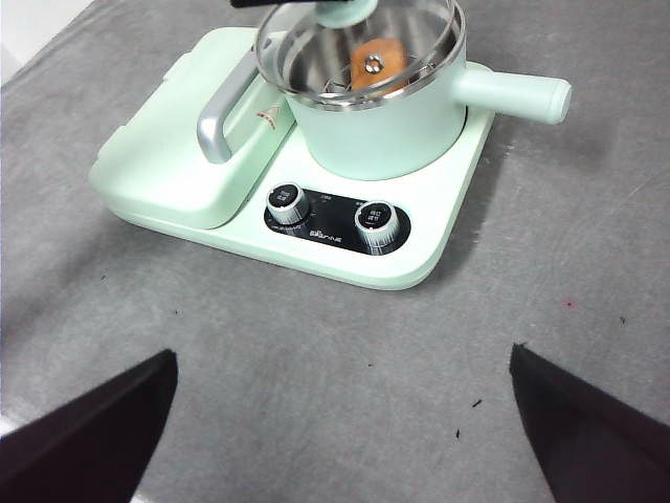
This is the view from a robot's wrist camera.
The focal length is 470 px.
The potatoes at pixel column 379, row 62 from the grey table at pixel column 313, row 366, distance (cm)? 24.6 centimeters
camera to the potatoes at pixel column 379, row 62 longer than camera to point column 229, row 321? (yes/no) no
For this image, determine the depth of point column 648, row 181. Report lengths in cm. 41.0 centimeters
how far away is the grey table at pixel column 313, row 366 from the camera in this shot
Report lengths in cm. 38.8 centimeters
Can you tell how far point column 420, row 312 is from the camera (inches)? 15.5 inches
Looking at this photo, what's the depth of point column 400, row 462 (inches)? 13.1 inches
